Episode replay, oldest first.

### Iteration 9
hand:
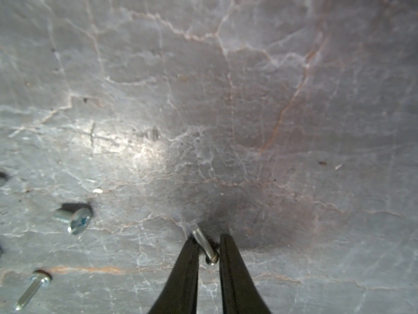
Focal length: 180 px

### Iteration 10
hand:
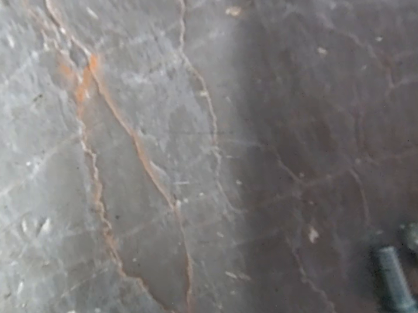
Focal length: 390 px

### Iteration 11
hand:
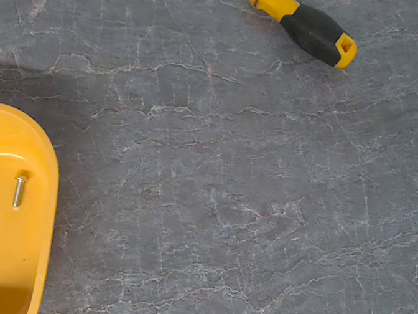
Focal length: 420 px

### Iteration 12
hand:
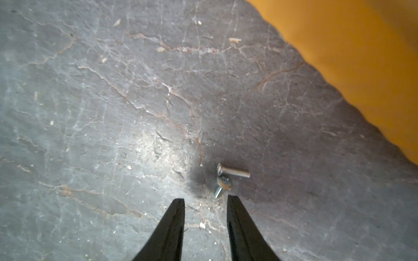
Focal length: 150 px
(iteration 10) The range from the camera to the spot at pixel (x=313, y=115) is 9.9 centimeters.
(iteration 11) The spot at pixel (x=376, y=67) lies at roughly 44.5 centimeters from the camera.
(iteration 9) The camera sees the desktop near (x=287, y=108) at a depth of 6.7 centimeters.
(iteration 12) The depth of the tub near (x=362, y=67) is 8.3 centimeters.
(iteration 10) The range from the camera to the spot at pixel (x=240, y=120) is 9.5 centimeters.
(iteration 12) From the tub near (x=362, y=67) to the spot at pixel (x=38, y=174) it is 25.0 centimeters.
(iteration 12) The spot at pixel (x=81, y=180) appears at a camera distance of 12.3 centimeters.
